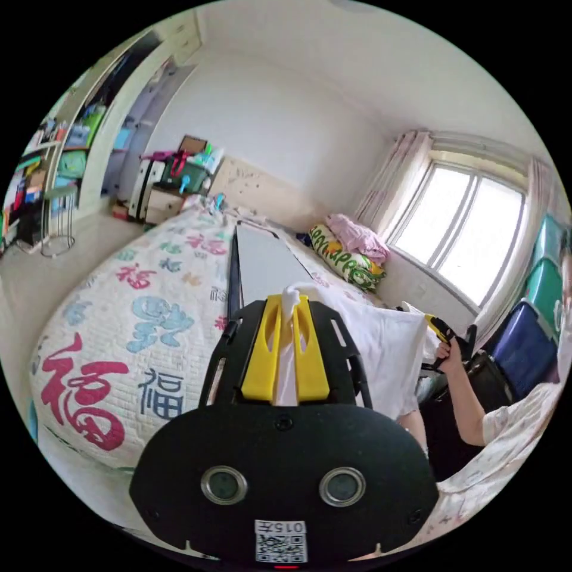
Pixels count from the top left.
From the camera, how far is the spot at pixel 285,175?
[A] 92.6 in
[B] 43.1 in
[A]

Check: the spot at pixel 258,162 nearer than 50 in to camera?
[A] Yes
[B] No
[B]

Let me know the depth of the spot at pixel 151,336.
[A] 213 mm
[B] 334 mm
[B]

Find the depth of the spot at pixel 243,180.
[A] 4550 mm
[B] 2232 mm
[B]

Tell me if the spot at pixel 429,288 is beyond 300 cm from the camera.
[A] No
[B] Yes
[A]

